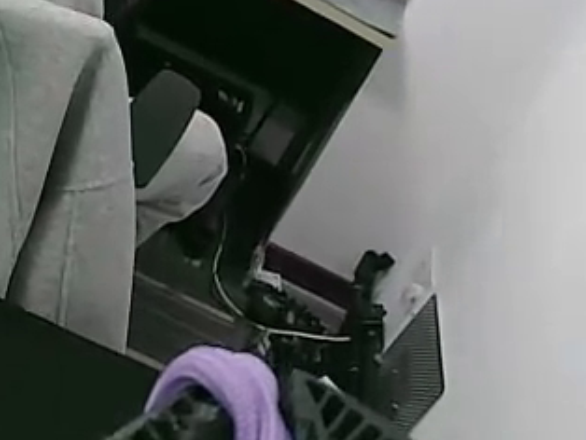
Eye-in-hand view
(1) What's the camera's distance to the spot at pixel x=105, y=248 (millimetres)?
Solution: 689 millimetres.
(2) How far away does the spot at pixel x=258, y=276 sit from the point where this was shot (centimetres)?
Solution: 227.4 centimetres.
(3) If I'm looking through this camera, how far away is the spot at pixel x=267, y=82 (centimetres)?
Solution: 209.4 centimetres.
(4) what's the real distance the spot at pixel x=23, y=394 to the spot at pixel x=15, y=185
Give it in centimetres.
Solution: 16.0 centimetres.
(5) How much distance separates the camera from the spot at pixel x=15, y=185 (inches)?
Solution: 24.6 inches.
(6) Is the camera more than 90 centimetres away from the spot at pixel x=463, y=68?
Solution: Yes.
